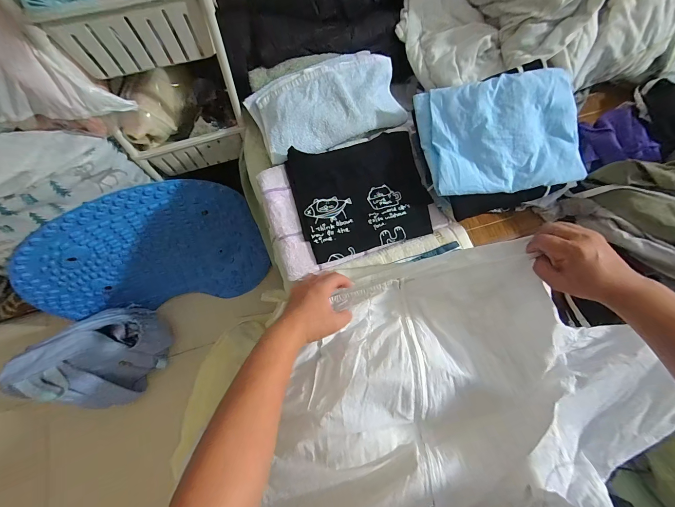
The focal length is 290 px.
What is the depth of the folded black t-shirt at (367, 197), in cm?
56.7
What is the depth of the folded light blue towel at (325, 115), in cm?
60.4
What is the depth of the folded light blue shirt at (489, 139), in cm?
51.0
